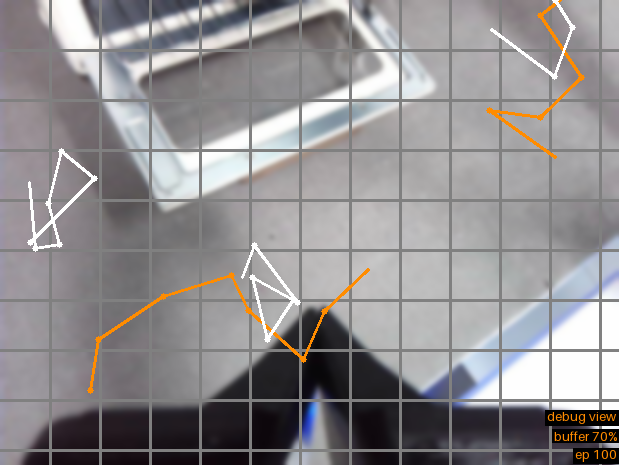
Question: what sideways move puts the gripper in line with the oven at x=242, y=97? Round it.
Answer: Left by 3 inches.

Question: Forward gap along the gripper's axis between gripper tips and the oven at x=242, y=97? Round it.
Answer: Roughly 14 inches.

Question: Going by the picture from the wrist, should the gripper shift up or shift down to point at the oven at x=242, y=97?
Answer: Up.

